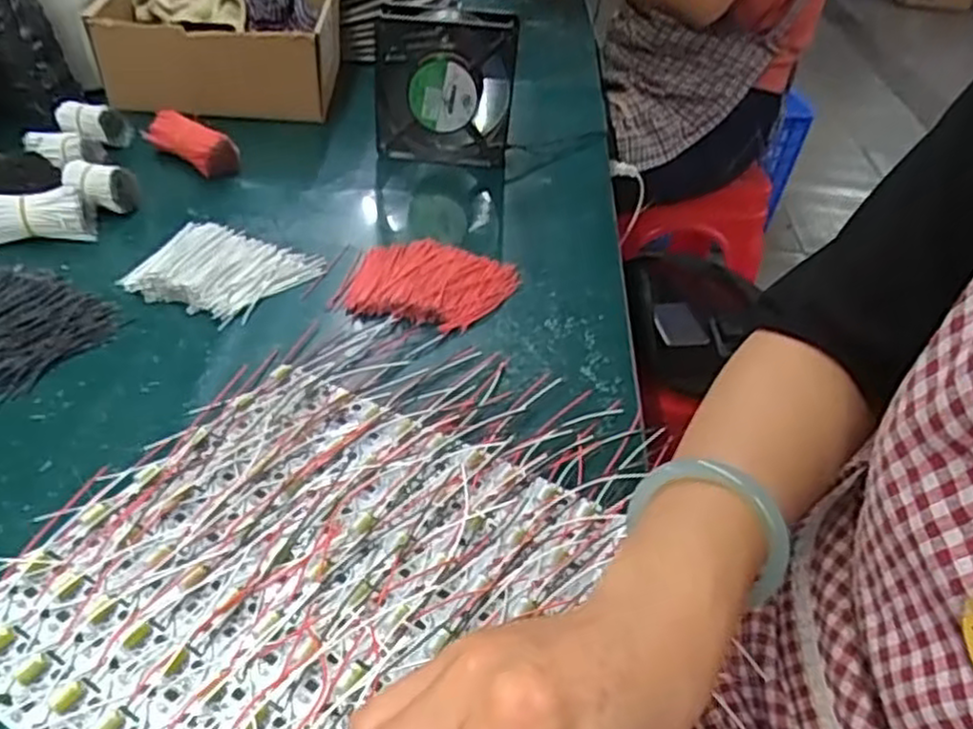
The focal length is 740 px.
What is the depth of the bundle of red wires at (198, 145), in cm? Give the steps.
Endpoints: (152, 120), (239, 170)
Physical size ≈ 8.9 cm
Size in pixels = √((239 − 152)² + (170 − 120)²) = 100 px
Distance from the camera = focal length × physical size / size in pixels = 740 × 8.9 / 100 = 65.9 cm
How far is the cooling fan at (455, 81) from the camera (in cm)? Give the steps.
Endpoints: (456, 17), (456, 166)
Physical size ≈ 13.2 cm
Size in pixels = 166 − 17 = 149 px
Distance from the camera = focal length × physical size / size in pixels = 740 × 13.2 / 149 = 65.6 cm
